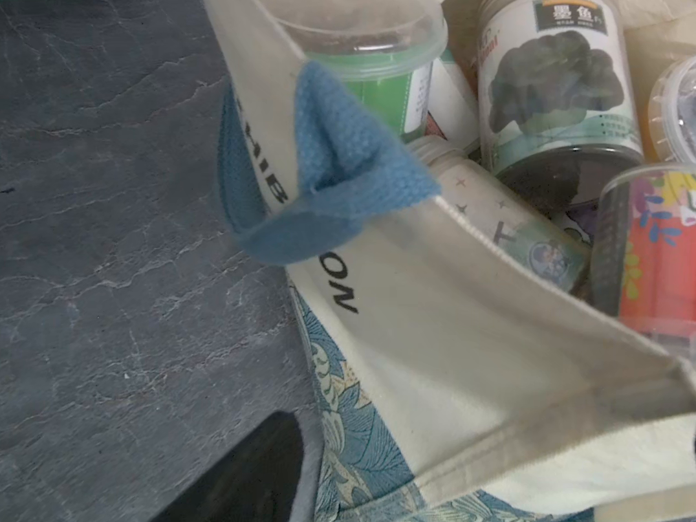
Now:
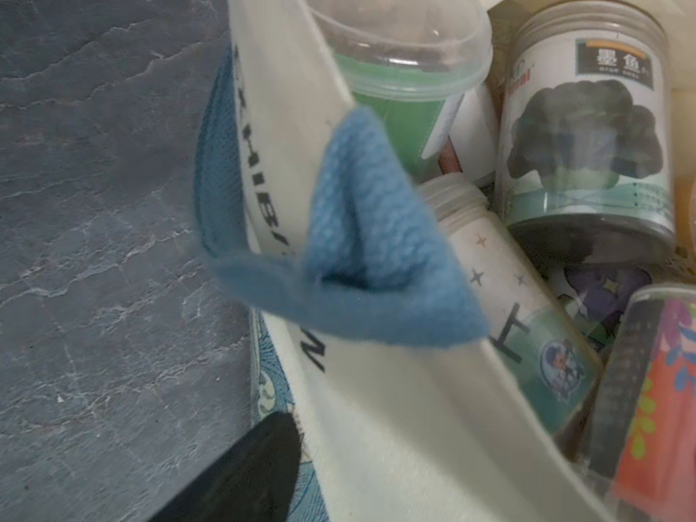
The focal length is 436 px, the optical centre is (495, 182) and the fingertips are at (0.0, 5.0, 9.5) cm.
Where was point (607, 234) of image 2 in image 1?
[583, 164]
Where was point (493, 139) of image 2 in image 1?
[474, 110]
